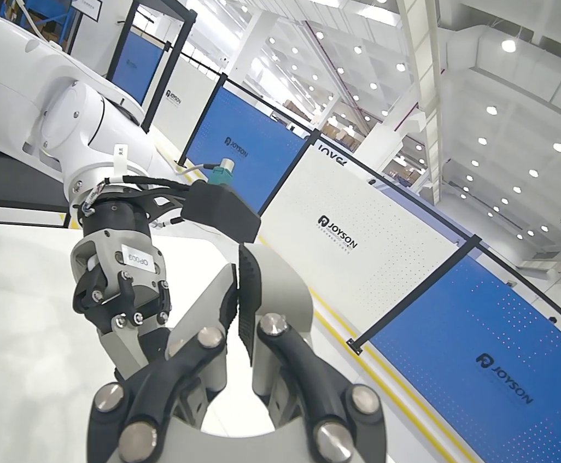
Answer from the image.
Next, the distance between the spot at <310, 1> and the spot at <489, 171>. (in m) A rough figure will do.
4.7
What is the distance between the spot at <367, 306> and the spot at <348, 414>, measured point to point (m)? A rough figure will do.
1.8
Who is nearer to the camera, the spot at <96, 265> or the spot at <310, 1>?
spot at <96, 265>
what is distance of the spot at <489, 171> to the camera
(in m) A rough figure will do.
5.6
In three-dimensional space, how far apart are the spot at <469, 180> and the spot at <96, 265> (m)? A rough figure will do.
7.6
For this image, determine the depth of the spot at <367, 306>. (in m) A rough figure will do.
1.7
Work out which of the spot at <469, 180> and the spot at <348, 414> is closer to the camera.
spot at <348, 414>
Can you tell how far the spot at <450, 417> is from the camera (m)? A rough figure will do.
1.7
